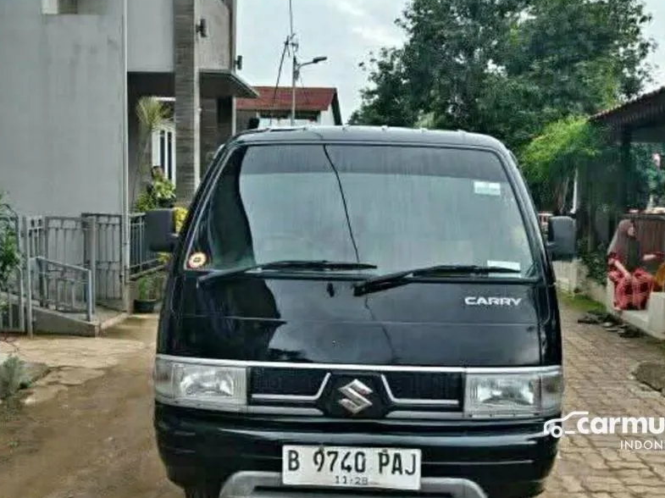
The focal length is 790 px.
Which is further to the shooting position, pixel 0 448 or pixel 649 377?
pixel 649 377

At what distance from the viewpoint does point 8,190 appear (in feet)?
34.3

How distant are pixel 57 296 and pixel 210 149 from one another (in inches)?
259

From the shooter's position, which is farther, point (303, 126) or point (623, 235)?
point (623, 235)

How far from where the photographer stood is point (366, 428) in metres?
3.22

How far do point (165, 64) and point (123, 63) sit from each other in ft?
5.14

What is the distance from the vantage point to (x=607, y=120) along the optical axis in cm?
1270

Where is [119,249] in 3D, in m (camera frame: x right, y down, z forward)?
(-2.81, 0.01, 10.43)

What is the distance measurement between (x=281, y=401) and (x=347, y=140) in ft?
4.82

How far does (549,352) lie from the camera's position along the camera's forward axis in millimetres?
3377

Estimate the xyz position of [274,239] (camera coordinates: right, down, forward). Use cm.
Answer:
(-28, -5, 373)

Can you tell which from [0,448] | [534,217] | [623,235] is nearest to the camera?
[534,217]

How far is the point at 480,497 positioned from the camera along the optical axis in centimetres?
324

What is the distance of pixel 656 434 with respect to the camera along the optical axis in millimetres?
5662

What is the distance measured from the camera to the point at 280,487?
10.7 ft

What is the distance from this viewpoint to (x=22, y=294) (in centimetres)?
879

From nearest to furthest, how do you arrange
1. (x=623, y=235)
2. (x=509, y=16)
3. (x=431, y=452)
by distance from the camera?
(x=431, y=452) → (x=623, y=235) → (x=509, y=16)

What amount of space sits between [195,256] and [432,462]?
4.69ft

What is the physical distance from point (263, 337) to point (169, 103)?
547 inches

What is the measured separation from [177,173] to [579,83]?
13.6 m

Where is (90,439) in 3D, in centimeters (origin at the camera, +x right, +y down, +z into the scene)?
(-165, 130, 539)

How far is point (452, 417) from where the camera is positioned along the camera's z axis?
10.7 ft

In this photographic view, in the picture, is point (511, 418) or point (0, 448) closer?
point (511, 418)
